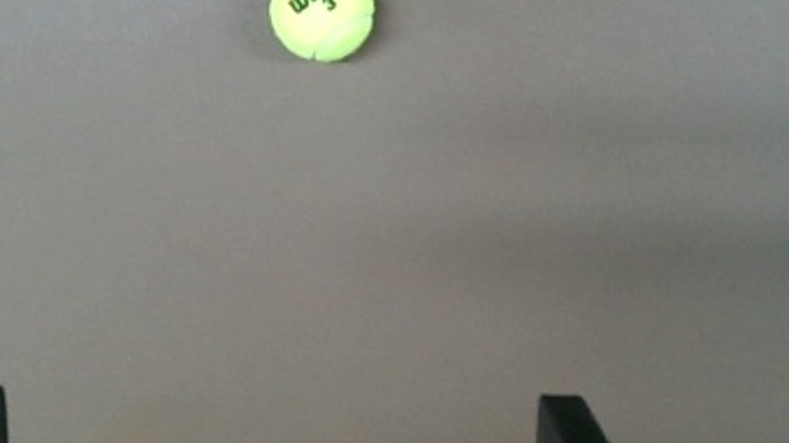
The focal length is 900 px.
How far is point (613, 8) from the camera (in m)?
0.629
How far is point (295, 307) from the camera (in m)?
0.661
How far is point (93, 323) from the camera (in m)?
0.670
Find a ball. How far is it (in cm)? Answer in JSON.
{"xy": [319, 1], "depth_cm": 57.6}
